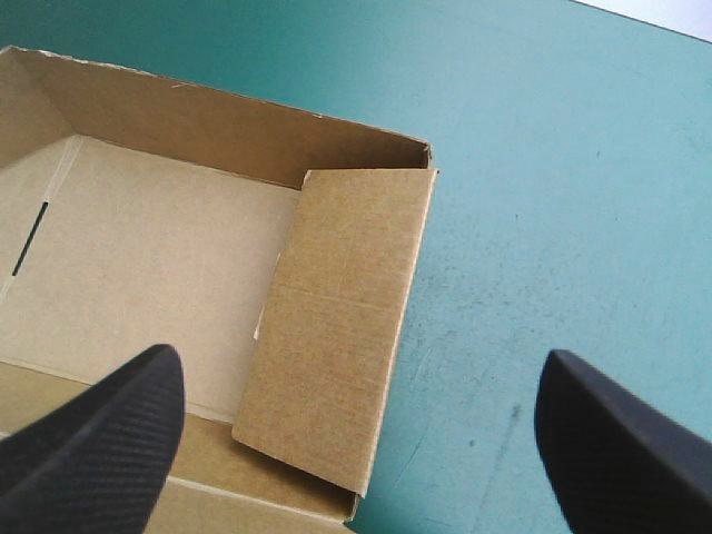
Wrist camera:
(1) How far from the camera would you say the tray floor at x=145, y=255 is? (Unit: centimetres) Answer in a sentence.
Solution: The tray floor at x=145, y=255 lies at roughly 41.7cm from the camera.
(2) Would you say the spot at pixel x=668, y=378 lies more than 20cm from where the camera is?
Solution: yep
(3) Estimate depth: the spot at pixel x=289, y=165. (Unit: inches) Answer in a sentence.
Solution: From where the picture was taken, the spot at pixel x=289, y=165 is about 15.9in away.
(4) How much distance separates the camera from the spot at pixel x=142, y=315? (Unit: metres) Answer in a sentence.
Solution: The spot at pixel x=142, y=315 lies at roughly 0.403m from the camera.
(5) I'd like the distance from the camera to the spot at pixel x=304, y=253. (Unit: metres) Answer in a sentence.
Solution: The range from the camera to the spot at pixel x=304, y=253 is 0.350m.
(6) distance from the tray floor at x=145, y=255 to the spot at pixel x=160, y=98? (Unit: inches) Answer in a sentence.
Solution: The vector from the tray floor at x=145, y=255 to the spot at pixel x=160, y=98 has a length of 4.7in.
